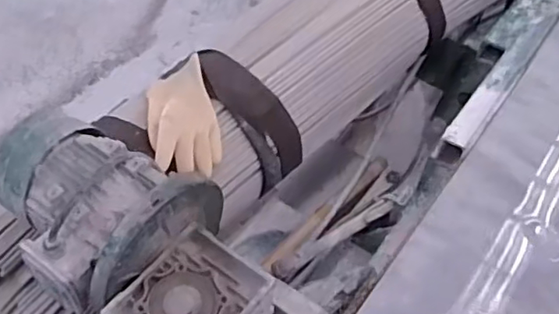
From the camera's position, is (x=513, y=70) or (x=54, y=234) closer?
(x=54, y=234)

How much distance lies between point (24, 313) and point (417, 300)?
535 millimetres

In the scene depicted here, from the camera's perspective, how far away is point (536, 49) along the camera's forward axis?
3.161 ft

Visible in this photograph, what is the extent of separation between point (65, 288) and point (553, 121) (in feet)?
2.26

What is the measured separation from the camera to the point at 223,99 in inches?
37.67

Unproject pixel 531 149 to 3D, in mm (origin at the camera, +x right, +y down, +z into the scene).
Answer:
(349, -10, 825)

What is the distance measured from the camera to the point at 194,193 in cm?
66.7

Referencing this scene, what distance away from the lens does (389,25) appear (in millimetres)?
1040

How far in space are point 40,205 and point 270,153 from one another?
38.9cm

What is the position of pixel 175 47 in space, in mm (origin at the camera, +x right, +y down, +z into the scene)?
(-355, -372, 2009)

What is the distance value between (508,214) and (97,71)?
157.2cm

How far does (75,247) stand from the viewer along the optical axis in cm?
65.4

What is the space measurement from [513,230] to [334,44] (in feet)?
1.46

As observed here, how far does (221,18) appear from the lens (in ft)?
6.72

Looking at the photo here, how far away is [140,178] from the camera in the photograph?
0.69 m

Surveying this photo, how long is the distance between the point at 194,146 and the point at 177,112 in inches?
2.64

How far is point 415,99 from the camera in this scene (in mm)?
1947

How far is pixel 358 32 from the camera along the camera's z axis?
1.03m

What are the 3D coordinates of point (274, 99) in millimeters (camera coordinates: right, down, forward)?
(-9, -92, 942)
